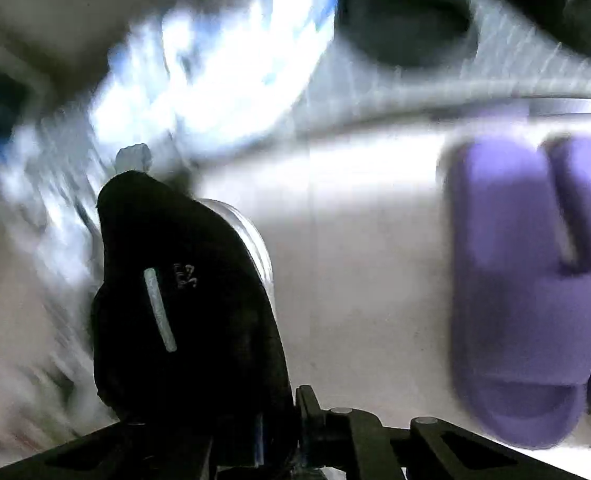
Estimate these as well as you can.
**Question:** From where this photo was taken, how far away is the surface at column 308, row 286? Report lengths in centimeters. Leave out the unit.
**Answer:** 40.0

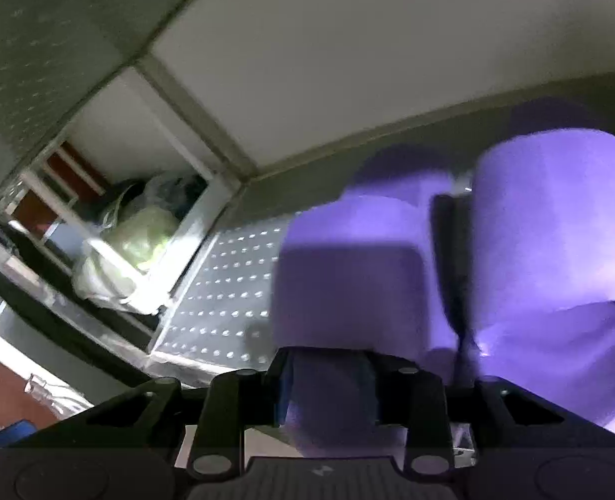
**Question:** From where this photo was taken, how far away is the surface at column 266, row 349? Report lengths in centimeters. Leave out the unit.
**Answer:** 28.3

